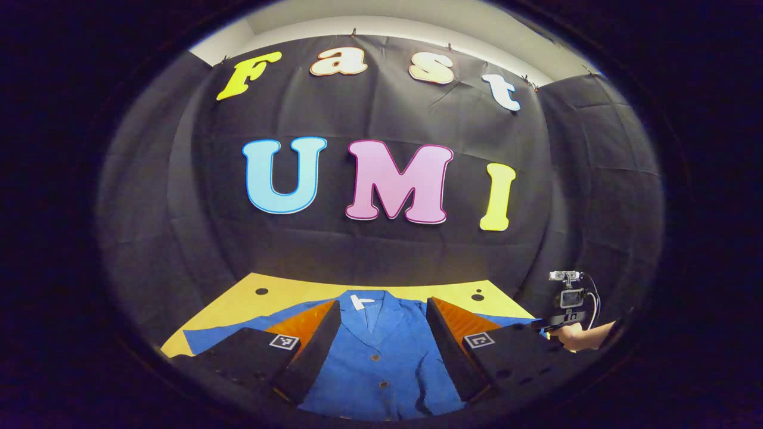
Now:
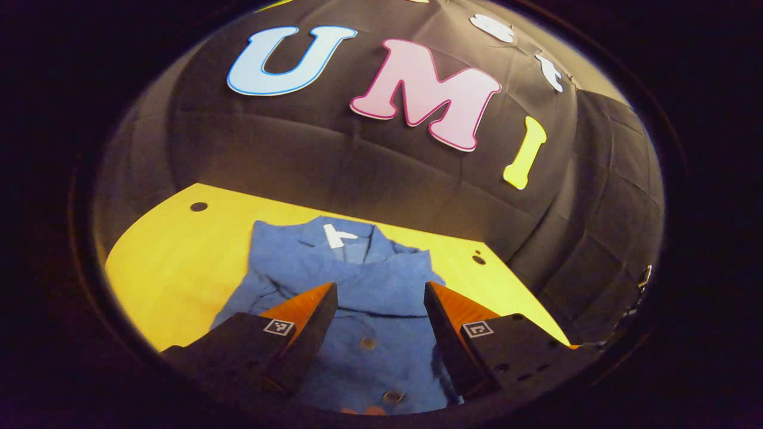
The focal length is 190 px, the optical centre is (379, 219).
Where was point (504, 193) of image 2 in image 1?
[489, 239]
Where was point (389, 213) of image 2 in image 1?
[397, 279]
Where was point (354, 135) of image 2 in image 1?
[356, 234]
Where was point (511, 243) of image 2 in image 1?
[517, 271]
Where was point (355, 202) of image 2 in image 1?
[371, 276]
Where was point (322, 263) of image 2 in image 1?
[353, 321]
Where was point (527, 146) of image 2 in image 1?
[497, 191]
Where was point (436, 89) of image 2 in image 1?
[400, 182]
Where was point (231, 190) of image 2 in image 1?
[279, 278]
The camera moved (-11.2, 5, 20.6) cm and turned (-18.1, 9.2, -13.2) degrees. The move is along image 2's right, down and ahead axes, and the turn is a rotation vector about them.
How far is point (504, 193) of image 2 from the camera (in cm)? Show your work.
In image 1: (489, 239)
Lens distortion: too large to triangulate
Depth by eye ~ 56.0 cm
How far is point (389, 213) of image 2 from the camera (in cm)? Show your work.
In image 1: (397, 279)
Lens distortion: too large to triangulate
Depth by eye ~ 55.6 cm
